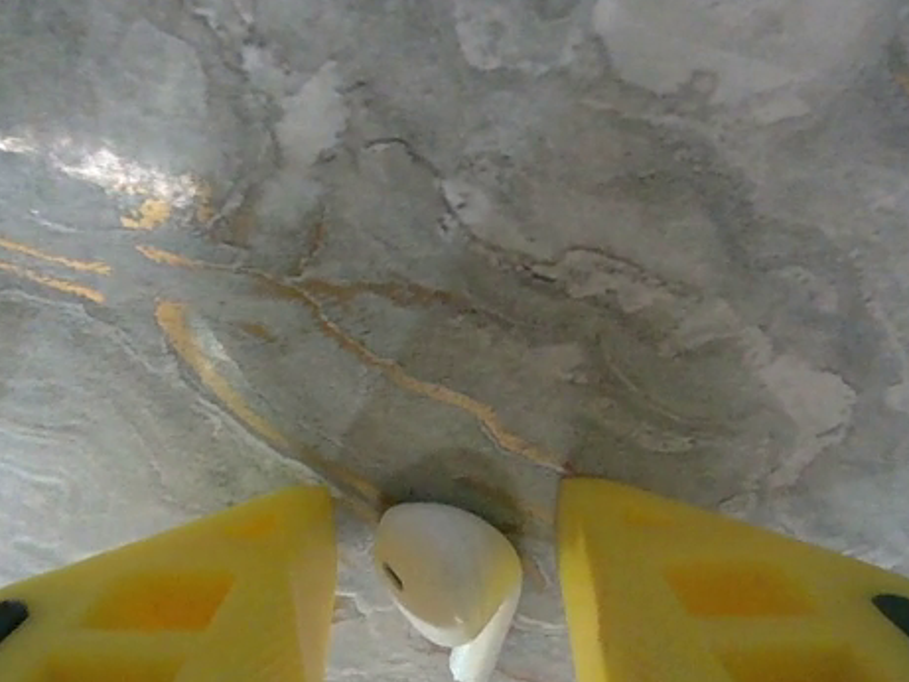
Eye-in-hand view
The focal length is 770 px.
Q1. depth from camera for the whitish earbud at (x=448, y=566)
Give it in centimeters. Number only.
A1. 8.6

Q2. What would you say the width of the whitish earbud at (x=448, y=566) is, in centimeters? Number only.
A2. 1.5

